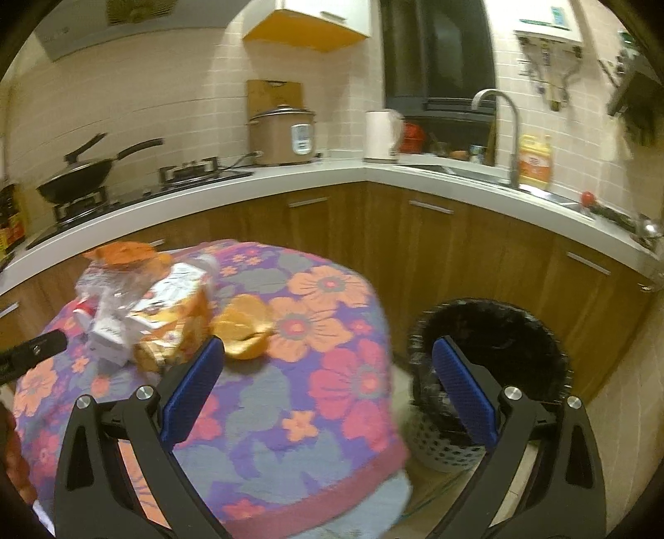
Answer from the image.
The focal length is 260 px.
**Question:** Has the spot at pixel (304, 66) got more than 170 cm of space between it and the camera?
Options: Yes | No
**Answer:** No

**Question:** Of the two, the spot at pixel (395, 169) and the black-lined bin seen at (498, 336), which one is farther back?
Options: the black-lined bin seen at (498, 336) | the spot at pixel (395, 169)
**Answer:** the spot at pixel (395, 169)

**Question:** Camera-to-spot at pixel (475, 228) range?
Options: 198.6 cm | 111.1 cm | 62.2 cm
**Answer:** 62.2 cm

